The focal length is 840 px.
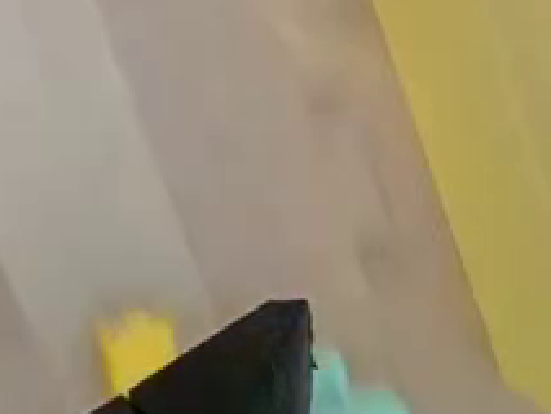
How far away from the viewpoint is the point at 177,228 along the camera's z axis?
0.24 meters

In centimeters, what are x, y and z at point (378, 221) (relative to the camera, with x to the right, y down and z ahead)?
(3.3, 0.4, 26.3)

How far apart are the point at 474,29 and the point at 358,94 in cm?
5.6

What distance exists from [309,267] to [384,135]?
48 mm

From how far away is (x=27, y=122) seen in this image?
233 millimetres

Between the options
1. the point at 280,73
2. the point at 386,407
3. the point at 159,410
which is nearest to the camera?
the point at 159,410

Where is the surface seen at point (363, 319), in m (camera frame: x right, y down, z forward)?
(0.028, 0.035, 0.260)

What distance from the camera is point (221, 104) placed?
249mm

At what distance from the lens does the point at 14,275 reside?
231mm

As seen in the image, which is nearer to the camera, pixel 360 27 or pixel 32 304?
pixel 32 304

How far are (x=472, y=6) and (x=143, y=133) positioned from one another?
0.10 m

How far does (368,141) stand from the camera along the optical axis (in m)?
0.26

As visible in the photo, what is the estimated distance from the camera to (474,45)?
0.22 meters

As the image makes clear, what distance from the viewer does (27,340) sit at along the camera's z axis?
231 mm

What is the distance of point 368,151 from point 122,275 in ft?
0.27

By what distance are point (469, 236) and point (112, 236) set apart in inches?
4.17

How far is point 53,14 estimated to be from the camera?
23.6cm

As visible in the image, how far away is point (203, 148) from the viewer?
0.811ft

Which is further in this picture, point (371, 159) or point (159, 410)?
point (371, 159)

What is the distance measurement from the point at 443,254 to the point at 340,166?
4.6 centimetres

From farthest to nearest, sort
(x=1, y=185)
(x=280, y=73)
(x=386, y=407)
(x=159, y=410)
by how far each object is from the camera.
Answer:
(x=280, y=73), (x=1, y=185), (x=386, y=407), (x=159, y=410)

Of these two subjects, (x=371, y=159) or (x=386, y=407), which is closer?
(x=386, y=407)

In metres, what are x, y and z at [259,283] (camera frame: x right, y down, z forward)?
(-0.003, 0.022, 0.250)
